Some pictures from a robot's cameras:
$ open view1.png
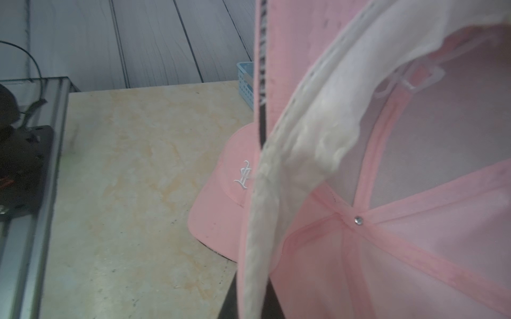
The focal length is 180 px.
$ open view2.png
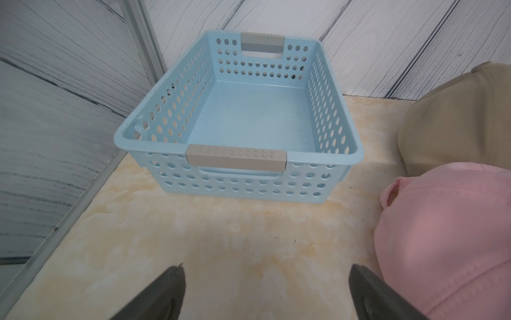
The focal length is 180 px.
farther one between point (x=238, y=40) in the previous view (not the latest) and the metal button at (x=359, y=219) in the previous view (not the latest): Point (x=238, y=40) in the previous view (not the latest).
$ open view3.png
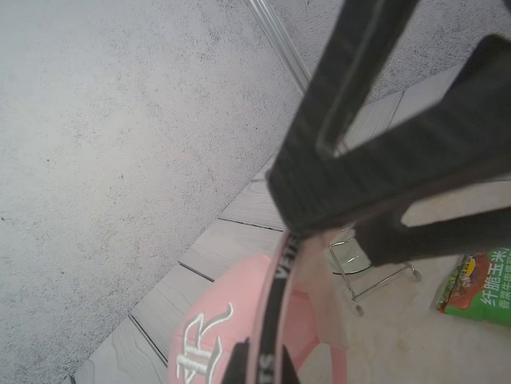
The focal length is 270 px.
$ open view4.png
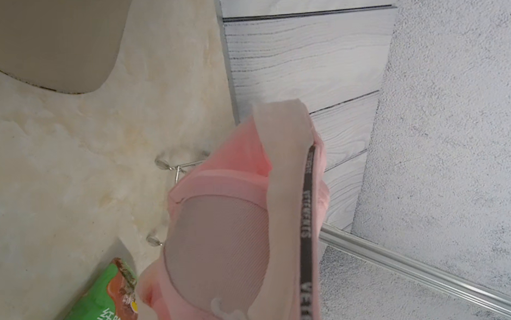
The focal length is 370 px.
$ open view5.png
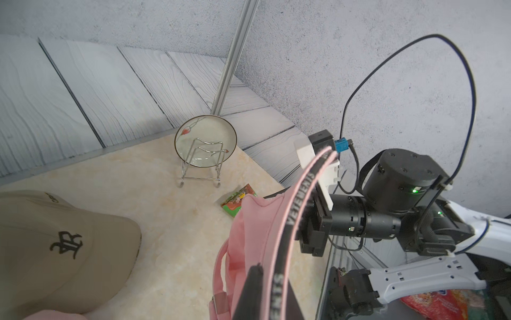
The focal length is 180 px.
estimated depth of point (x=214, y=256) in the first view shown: 27.3 cm.
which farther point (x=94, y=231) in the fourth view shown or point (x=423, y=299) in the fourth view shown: Point (x=423, y=299) in the fourth view shown.
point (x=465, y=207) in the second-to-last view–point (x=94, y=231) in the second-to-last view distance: 57.7 cm.
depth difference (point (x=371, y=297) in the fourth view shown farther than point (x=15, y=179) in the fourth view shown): 40.8 cm.
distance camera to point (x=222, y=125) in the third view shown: 62.7 cm.
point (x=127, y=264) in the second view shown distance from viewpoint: 15.9 cm.
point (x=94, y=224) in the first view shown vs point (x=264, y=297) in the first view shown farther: Point (x=94, y=224) in the first view shown.
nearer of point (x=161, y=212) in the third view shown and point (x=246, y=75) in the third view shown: Point (x=161, y=212) in the third view shown.
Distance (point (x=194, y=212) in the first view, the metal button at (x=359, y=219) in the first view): 24.1 cm.
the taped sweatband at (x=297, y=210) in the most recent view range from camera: 7.7 cm.
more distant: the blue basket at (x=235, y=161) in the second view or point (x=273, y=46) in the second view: Point (x=273, y=46) in the second view.
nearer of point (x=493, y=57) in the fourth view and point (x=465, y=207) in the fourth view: Point (x=493, y=57) in the fourth view.
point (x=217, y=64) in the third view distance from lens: 62.1 cm.
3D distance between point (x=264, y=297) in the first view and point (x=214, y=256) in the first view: 23.3 cm.
